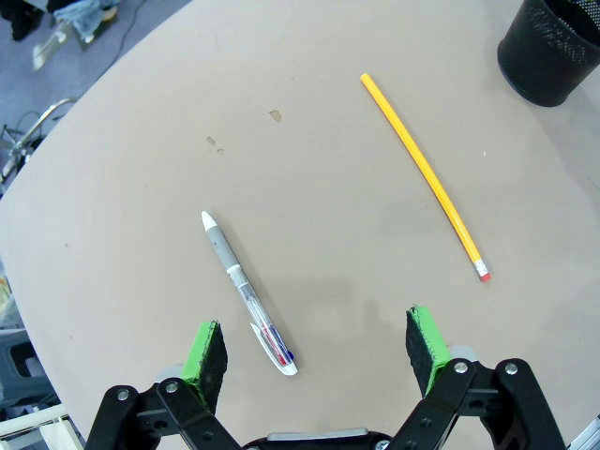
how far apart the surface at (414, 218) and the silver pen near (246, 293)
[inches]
5.4 in
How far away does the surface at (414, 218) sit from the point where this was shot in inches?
9.5 in
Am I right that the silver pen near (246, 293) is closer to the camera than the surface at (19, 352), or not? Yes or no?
yes
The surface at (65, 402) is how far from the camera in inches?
10.9 in
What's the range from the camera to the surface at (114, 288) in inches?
11.0 in
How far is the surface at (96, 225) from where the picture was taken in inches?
11.4 in
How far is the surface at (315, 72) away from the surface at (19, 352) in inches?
66.5 in
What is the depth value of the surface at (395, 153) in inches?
9.8 in
